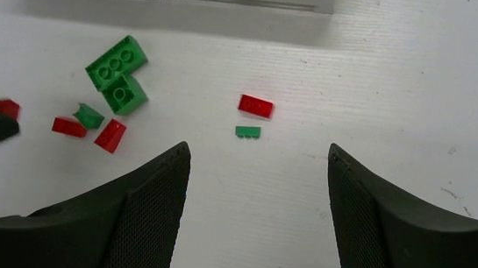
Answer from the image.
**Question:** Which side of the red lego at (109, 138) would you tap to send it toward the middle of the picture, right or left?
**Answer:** left

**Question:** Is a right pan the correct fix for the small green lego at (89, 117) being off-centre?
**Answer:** no

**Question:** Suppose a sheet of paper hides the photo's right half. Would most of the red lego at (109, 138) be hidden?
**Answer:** no

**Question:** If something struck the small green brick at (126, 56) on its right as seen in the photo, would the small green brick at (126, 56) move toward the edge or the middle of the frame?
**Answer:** the edge

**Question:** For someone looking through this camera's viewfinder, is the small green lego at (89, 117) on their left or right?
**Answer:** left

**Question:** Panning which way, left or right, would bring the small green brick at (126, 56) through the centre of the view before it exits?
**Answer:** left

